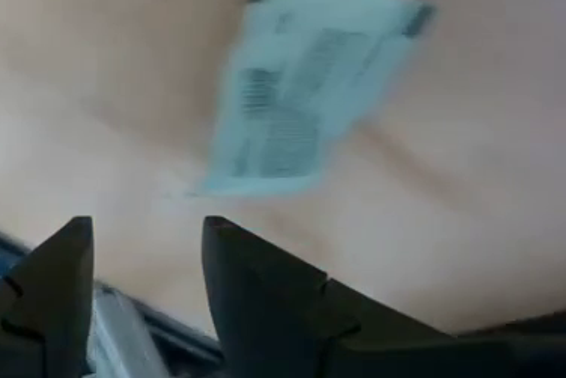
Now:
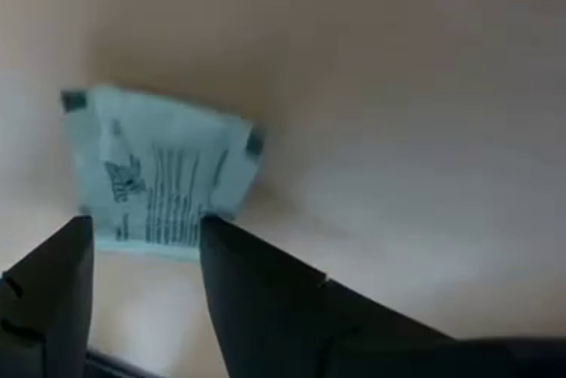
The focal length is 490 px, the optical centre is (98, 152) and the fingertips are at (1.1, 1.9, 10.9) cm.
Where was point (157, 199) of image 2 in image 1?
[283, 119]
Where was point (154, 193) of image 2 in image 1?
[283, 110]
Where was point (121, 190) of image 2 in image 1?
[254, 106]
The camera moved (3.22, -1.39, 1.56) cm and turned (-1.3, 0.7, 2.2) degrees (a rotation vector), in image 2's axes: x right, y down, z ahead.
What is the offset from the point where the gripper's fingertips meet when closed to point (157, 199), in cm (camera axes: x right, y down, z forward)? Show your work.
Match in image 1: (283, 119)
Lens distortion: small
Corrected for the turn = (283, 119) rotated by (1.3, -0.7, -2.2) degrees = (275, 101)
Parallax in x = 275 − 157 = 118 px
Pixels from centre = 275 − 98 = 177 px
Depth = (focal length × move right − pixels from centre × move ahead) ÷ parallax = (490 × 3.22 − 177 × 1.56) ÷ 118 = (1577.8 − 276.12) ÷ 118 = 1301.68 ÷ 118 = 11.0 cm
Right of the camera = (x − centre x) × depth ÷ focal length = (157 − 98) × 11.0 ÷ 490 = 1.3 cm
Down from the camera = (y − centre y) × depth ÷ focal length = (199 − 152) × 11.0 ÷ 490 = 1.1 cm
From the fingertips = (right, down, depth) − fingertips = (1.3, 1.1, 11.0) − (1.1, 1.9, 10.9) = (0.2, -0.8, 0.1) cm
Is that point where the fingertips would close? yes
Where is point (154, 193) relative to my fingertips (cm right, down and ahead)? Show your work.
Match in image 1: (283, 110)
Lens distortion: small
Corrected for the turn = (283, 110) rotated by (1.3, -0.7, -2.2) degrees = (275, 92)
Parallax in x = 275 − 154 = 121 px
Pixels from centre = 275 − 98 = 177 px
Depth = (focal length × move right − pixels from centre × move ahead) ÷ parallax = (490 × 3.22 − 177 × 1.56) ÷ 121 = (1577.8 − 276.12) ÷ 121 = 1301.68 ÷ 121 = 10.8 cm
Right of the camera = (x − centre x) × depth ÷ focal length = (154 − 98) × 10.8 ÷ 490 = 1.2 cm
Down from the camera = (y − centre y) × depth ÷ focal length = (193 − 152) × 10.8 ÷ 490 = 0.9 cm
From the fingertips = (right, down, depth) − fingertips = (1.2, 0.9, 10.8) − (1.1, 1.9, 10.9) = (0.1, -1.0, -0.1) cm
Is that point where the fingertips would close? yes
